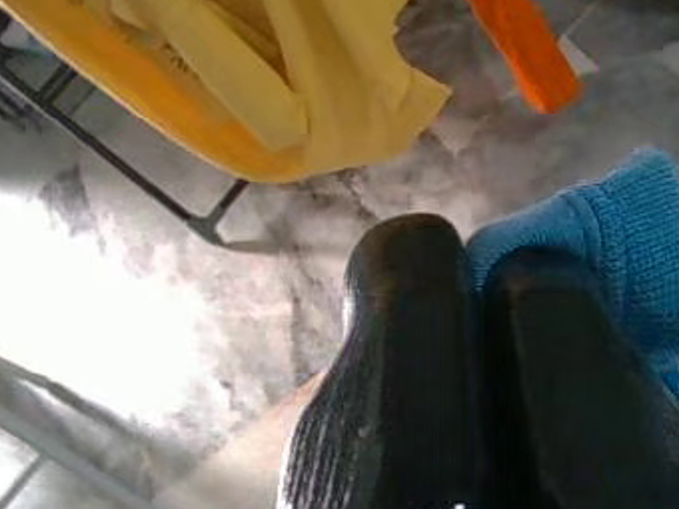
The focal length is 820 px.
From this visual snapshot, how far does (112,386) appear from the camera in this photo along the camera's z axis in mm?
1251

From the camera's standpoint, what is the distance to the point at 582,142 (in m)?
1.027

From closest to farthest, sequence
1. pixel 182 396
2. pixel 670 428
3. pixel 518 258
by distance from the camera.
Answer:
pixel 670 428, pixel 518 258, pixel 182 396

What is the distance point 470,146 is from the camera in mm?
1124

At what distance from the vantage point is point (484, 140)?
1117 millimetres

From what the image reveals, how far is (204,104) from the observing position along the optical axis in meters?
0.842

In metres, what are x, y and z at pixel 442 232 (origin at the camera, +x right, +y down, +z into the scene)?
(0.011, -0.002, 0.089)

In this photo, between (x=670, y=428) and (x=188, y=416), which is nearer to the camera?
(x=670, y=428)

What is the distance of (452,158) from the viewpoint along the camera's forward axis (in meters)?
1.131

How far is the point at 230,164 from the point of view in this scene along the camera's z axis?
882 millimetres

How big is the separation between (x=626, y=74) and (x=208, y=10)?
0.588 m

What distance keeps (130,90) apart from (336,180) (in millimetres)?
455

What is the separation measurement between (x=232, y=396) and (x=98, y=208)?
22.59 inches

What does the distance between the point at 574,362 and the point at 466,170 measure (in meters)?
1.055

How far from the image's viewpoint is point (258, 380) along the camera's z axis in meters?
1.109

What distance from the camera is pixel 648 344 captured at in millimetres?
92

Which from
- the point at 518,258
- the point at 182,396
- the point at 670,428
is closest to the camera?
the point at 670,428

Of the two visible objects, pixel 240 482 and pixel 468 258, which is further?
pixel 240 482

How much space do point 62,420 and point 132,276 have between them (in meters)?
0.248

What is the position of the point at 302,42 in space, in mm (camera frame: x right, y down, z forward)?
(-35, -205, 774)

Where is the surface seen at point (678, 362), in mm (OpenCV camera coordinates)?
(41, 13, 95)

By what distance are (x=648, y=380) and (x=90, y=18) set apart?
0.793 meters
